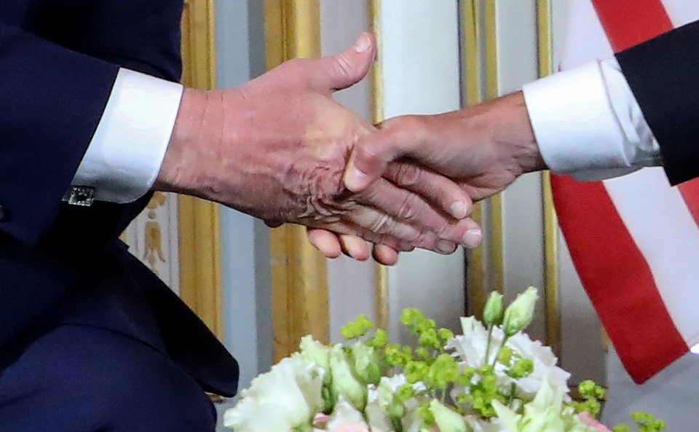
Tell me the actual length of the white flower at pixel 518,346.
About 7.4 centimetres
Compared to 10 centimetres, is the white shirt cuff at pixel 590,122 wider?
No
